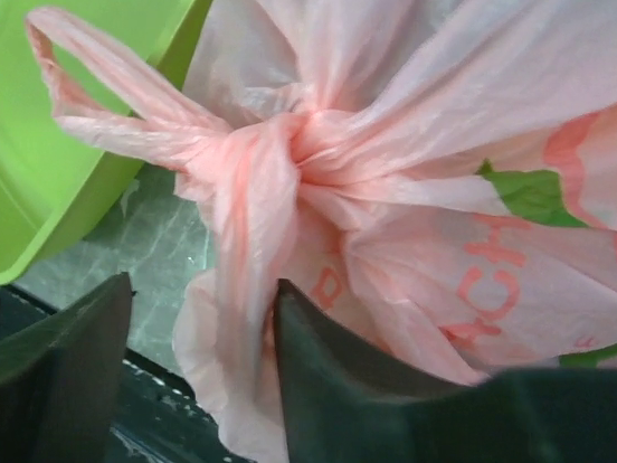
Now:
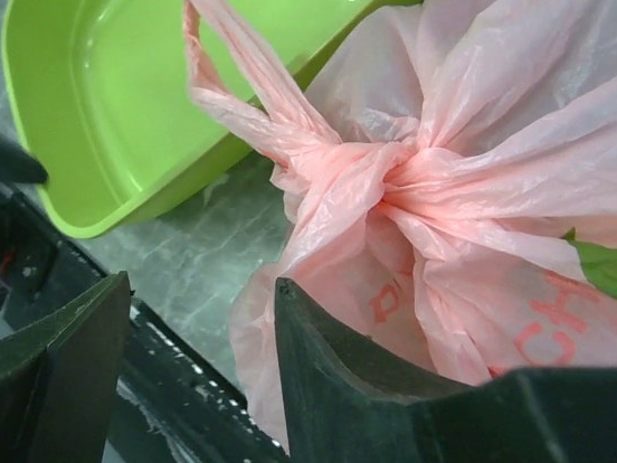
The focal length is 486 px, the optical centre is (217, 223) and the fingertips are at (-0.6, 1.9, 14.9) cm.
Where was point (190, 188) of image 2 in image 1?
[105, 201]
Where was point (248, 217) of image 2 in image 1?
[168, 218]
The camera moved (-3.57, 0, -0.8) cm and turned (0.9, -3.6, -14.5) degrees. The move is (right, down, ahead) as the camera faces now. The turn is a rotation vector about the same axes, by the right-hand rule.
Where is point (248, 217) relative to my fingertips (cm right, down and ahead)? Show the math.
In image 1: (168, 218)
Lens distortion: small
With the camera's turn undone = (168, 218) rotated by (-0.9, 3.6, 14.5) degrees = (200, 217)
Shift in x = 200 - 248 = -48 px
Pixels from centre = 200 - 217 = -17 px
Depth = (focal length * move right - pixels from centre * move ahead) / shift = (486 * (-3.57) - (-17) * (-0.8)) / (-48) = (-1735.02 - 13.6) / (-48) = -1748.62 / (-48) = 36.4 cm
Right of the camera = (x - centre x) * depth / focal length = (248 - 217) * 36.4 / 486 = 2.3 cm
Down from the camera = (y - centre y) * depth / focal length = (217 - 223) * 36.4 / 486 = -0.4 cm
From the fingertips = (right, down, depth) - fingertips = (2.3, -0.4, 36.4) - (-0.6, 1.9, 14.9) = (2.9, -2.3, 21.5) cm
If I closed now, would that point be between the fingertips? no
